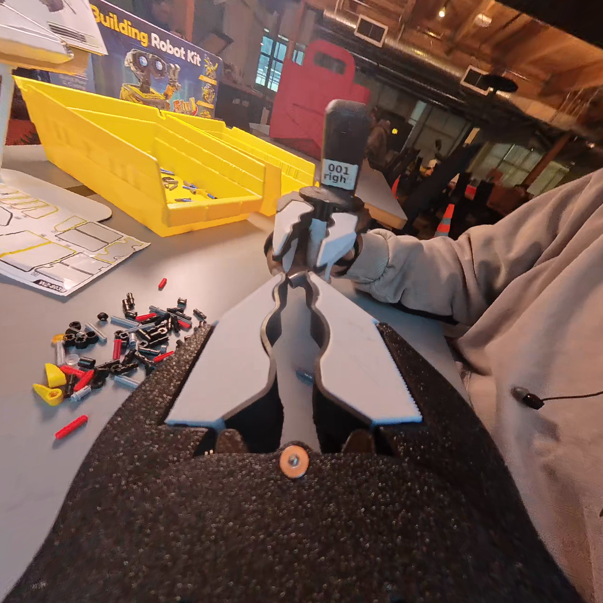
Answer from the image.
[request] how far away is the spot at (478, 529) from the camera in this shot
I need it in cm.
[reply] 4.3 cm.
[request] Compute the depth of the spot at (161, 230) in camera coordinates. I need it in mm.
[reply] 342 mm.
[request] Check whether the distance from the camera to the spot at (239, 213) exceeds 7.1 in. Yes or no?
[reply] Yes.
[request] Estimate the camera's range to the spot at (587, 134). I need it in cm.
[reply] 462.1 cm.
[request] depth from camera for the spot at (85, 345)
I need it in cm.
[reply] 19.9 cm.
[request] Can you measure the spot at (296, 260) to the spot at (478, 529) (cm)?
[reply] 26.3 cm.
